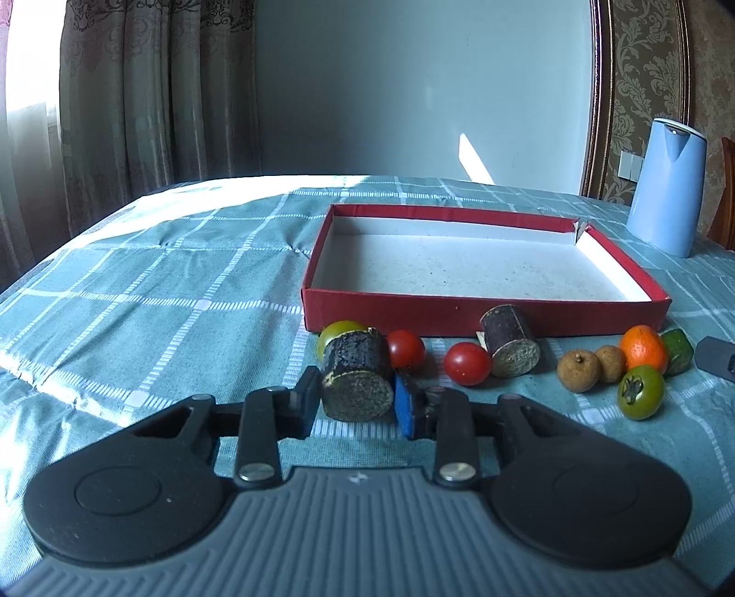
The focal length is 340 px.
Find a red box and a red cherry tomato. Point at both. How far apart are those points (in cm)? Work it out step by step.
Red box: at (422, 270), depth ≈ 30.1 cm
Red cherry tomato: at (468, 363), depth ≈ 17.7 cm
Difference in the image plane ≈ 5.8 cm
Depth difference = 30.1 − 17.7 = 12.4 cm
Straight-line distance = √(difference in the image plane² + depth difference²) = √(5.8² + 12.4²) = 13.7 cm
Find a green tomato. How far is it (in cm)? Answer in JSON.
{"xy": [641, 386], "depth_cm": 14.0}
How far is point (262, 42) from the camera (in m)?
1.02
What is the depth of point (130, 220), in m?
0.44
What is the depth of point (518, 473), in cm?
5.6
